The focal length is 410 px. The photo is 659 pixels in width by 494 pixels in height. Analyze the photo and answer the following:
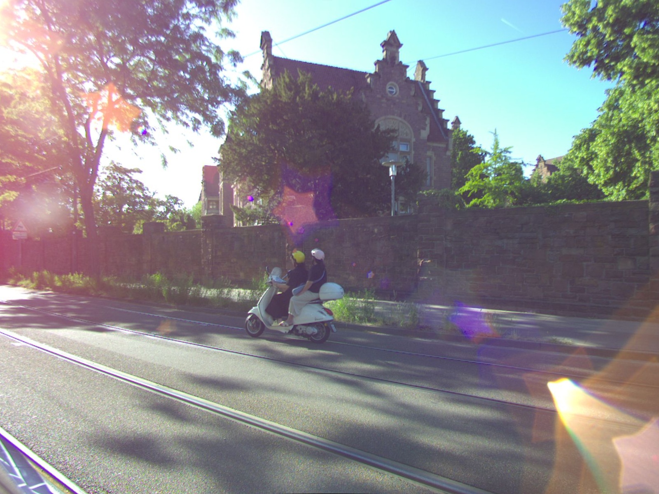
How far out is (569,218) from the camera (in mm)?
8571

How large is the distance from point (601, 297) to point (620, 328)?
1033 millimetres

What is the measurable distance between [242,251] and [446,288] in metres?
7.92

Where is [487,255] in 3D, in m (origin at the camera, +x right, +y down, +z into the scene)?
(3.71, 0.20, 9.65)

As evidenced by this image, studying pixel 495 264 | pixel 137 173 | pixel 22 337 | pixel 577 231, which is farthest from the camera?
pixel 137 173

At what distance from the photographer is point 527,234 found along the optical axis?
913 centimetres

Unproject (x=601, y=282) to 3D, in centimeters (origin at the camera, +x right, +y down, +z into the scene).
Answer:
(546, 69, 823)

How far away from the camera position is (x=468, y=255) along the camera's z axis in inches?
392

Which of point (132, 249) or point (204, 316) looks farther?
point (132, 249)

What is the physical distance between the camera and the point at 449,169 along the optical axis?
38042 millimetres

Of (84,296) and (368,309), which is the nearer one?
(368,309)

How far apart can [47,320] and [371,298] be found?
8038 mm

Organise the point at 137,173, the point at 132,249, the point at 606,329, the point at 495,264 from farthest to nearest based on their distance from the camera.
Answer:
the point at 137,173 > the point at 132,249 > the point at 495,264 > the point at 606,329

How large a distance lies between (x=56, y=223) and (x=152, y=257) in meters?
49.6

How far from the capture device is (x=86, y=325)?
9204mm

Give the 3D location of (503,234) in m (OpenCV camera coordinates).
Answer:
(4.00, -0.28, 9.41)

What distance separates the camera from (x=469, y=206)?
10.6m

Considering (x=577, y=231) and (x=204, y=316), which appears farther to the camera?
(x=204, y=316)

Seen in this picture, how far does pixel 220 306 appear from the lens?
35.1 feet

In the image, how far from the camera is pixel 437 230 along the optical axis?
33.9 ft

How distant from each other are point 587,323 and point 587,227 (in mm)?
1990

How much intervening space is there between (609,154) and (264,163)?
1465cm

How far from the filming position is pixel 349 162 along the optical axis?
17.6m
